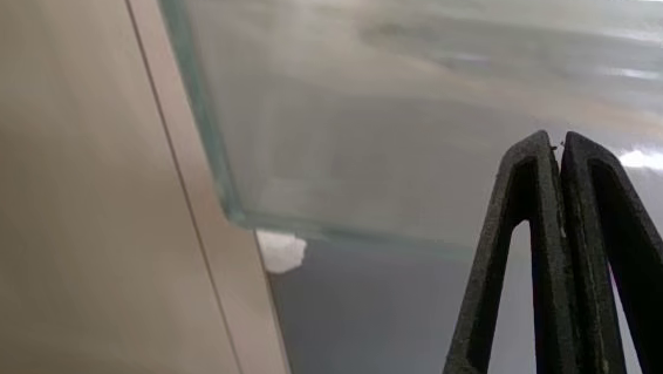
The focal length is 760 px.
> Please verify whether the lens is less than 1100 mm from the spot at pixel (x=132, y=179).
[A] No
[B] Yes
B
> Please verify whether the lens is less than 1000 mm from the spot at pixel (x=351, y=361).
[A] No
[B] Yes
B
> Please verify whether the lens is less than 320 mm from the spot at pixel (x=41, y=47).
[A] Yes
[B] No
B
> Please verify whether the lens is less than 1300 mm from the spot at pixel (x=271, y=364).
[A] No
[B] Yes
B
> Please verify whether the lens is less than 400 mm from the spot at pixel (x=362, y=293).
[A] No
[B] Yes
A
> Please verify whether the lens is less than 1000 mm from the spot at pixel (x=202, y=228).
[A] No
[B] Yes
B
